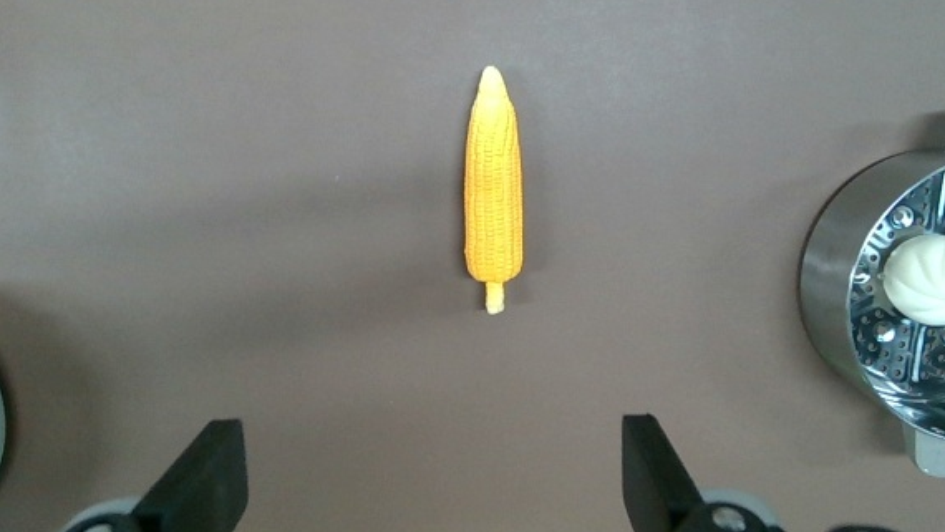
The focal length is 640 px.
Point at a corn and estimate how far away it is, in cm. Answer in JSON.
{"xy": [494, 159], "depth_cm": 52.7}
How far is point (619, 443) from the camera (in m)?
0.596
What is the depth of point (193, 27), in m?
0.553
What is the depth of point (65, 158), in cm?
56.5
